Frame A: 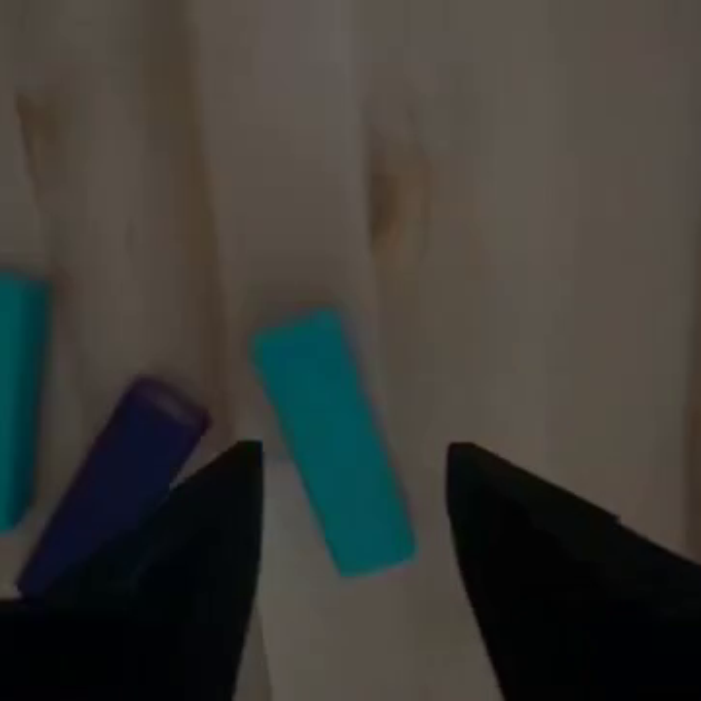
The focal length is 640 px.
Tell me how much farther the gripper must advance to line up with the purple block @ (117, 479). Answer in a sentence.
Ignoring sideways offset, the purple block @ (117, 479) is ahead of the fingertips along the gripper's axis by 2.4 inches.
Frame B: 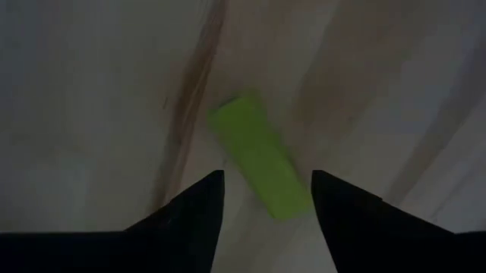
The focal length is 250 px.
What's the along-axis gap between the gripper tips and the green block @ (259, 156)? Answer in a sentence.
Along the gripper's pointing direction, the green block @ (259, 156) lies ahead of the fingertips by 1.0 inches.
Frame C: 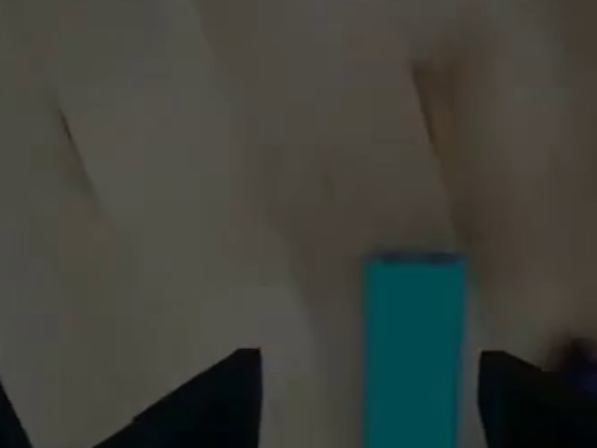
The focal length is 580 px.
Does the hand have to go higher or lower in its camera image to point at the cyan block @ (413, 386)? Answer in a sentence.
Going by the hand-eye camera, the hand must shift toward the cyan block @ (413, 386) down.
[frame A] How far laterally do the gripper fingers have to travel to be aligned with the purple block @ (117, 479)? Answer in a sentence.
The left-right offset of the purple block @ (117, 479) with respect to the end effector is 2.5 inches left.
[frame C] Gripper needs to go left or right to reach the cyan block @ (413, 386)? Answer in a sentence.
The side of the gripper that the cyan block @ (413, 386) is on is the right.
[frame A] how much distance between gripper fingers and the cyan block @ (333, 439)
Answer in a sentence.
The gap between the jaw tips and the cyan block @ (333, 439) is about 2.5 inches.
